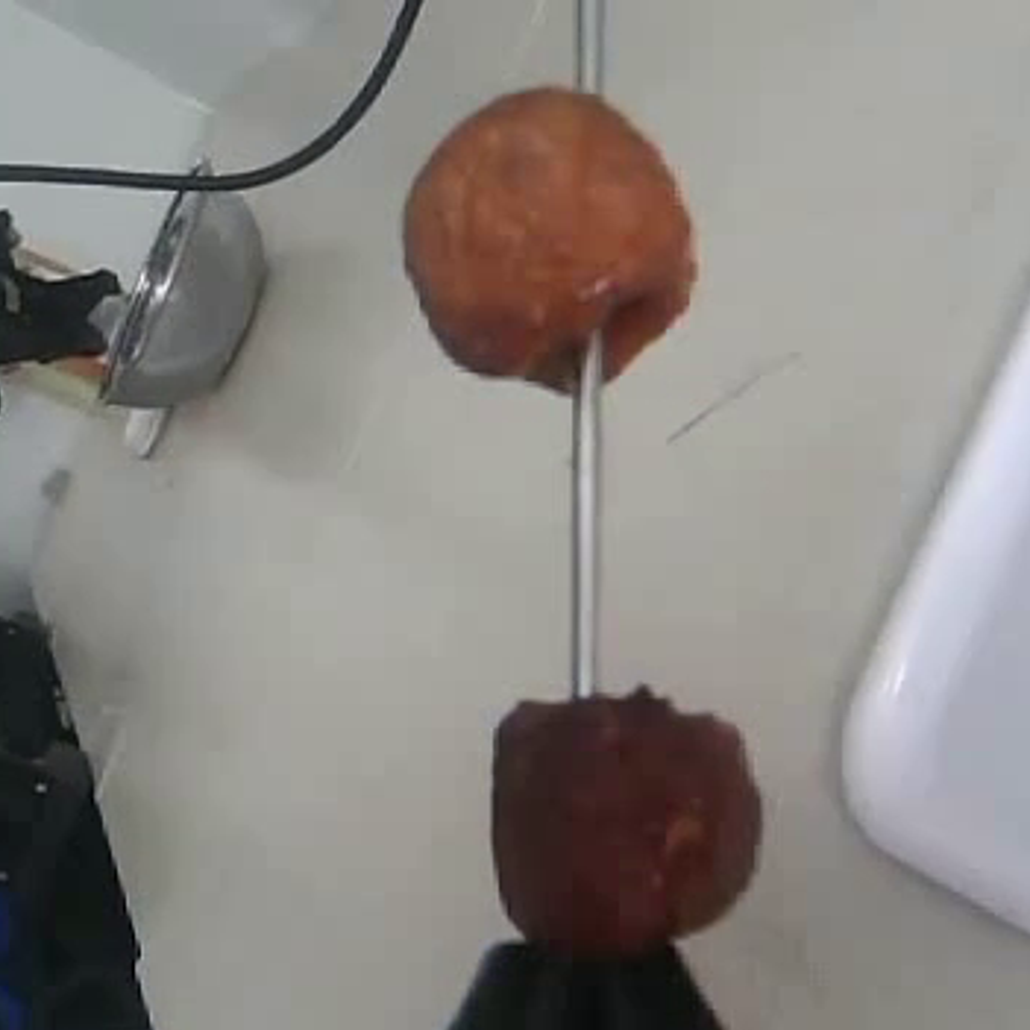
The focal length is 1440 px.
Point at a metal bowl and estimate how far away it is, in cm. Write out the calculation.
Position in the image: (192, 309)
Endpoints: (143, 406), (242, 200)
Size in the image = sqrt((242 - 143)^2 + (406 - 200)^2) = 229 px
True size ≈ 19.8 cm
Depth = focal length * true size / size in the image = 1440 * 19.8 / 229 = 124.5 cm
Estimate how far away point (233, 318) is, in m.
1.231
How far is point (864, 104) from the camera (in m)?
0.437
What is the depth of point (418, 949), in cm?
50.0
